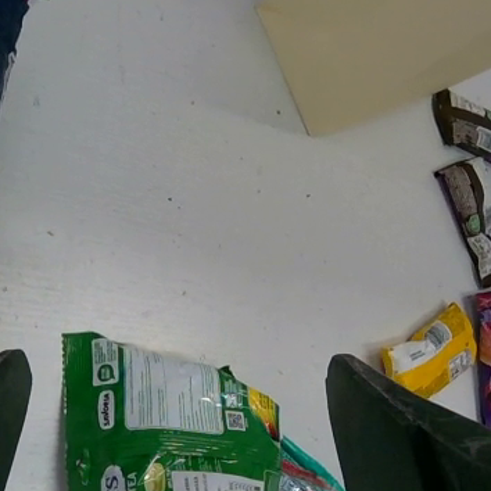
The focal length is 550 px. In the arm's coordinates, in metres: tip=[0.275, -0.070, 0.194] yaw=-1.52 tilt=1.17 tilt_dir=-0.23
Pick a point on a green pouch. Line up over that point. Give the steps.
Green pouch: at (175, 461)
Where the gripper would land: (11, 388)
Offset right in the image ≈ 0.074 m
Offset up in the image ≈ -0.038 m
Image right, in the arm's axes = (cos(yaw), sin(yaw)) = (cos(-1.52), sin(-1.52)) = (0.051, -0.999)
Image up, in the arm's axes = (-sin(yaw), cos(yaw)) = (0.999, 0.051)
Move = offset right × image right + offset up × image up = 0.074 × (0.051, -0.999) + (-0.038) × (0.999, 0.051) = (-0.034, -0.076) m
Goal = tip + move = (0.275, -0.070) + (-0.034, -0.076) = (0.241, -0.146) m
Length of the move = √((-0.034)² + (-0.076)²) = 0.083 m
Already lined up (within 0.02 m)? 0.083 ≥ 0.02, so no
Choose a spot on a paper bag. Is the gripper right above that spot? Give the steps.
Paper bag: at (369, 38)
Where the gripper would land: (11, 388)
Offset right in the image ≈ 0.194 m
Offset up in the image ≈ 0.232 m
Image right, in the arm's axes = (cos(yaw), sin(yaw)) = (cos(-1.52), sin(-1.52)) = (0.051, -0.999)
Image up, in the arm's axes = (-sin(yaw), cos(yaw)) = (0.999, 0.051)
Move = offset right × image right + offset up × image up = 0.194 × (0.051, -0.999) + 0.232 × (0.999, 0.051) = (0.242, -0.182) m
Goal = tip + move = (0.275, -0.070) + (0.242, -0.182) = (0.517, -0.252) m
Length of the move = √(0.242² + (-0.182)²) = 0.303 m
Lined up (within 0.02 m)? 0.303 ≥ 0.02, so no
